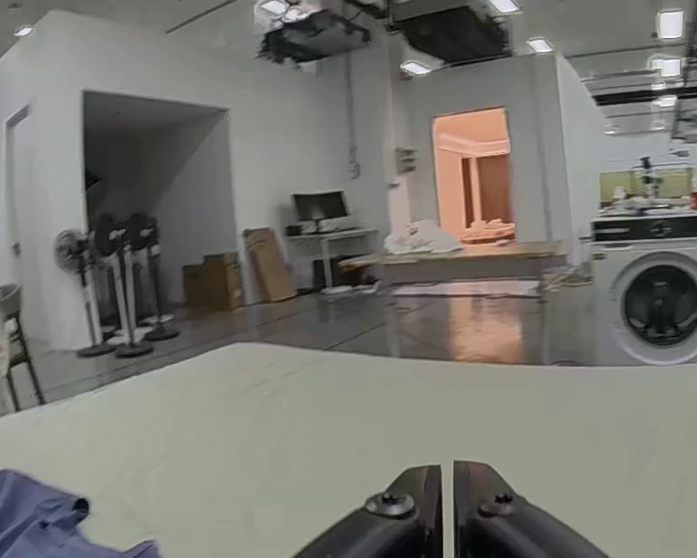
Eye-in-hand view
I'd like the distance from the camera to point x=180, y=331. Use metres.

about 4.813 metres

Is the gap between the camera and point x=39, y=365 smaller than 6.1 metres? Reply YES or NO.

YES

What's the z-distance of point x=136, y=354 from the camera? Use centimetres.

about 400.5 centimetres

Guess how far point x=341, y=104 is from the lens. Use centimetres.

about 730.3 centimetres

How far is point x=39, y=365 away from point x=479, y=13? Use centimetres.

about 603.1 centimetres

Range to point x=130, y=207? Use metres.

about 6.990 metres

